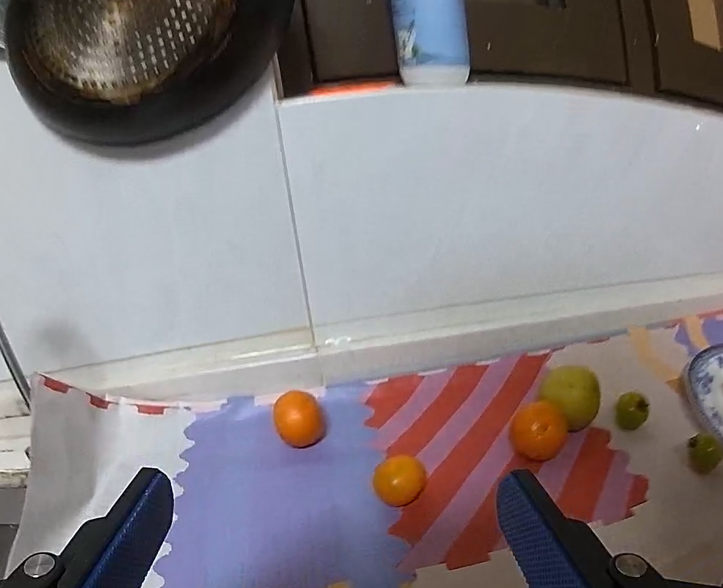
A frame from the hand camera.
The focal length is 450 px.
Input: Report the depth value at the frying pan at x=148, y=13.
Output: 229 mm
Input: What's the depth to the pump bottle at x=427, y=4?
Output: 298 mm
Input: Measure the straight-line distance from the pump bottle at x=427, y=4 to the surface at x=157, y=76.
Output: 205 mm
